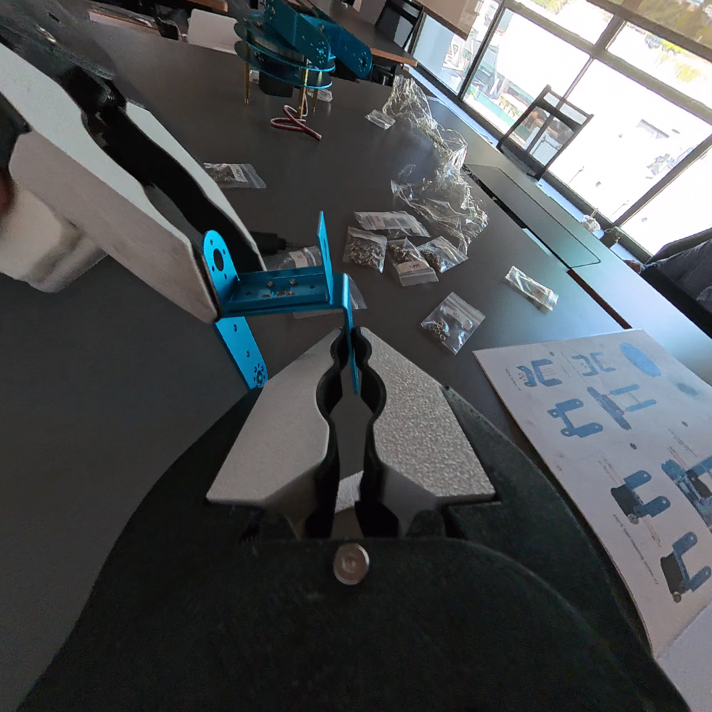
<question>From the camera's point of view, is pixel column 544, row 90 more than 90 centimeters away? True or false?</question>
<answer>true</answer>
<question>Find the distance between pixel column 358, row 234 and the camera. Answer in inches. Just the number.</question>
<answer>11.8</answer>
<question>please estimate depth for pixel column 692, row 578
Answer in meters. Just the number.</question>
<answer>0.192</answer>
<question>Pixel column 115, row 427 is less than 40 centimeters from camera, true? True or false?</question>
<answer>true</answer>
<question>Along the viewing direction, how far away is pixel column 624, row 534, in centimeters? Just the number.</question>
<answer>19.2</answer>
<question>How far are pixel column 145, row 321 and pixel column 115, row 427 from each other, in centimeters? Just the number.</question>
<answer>6.8</answer>
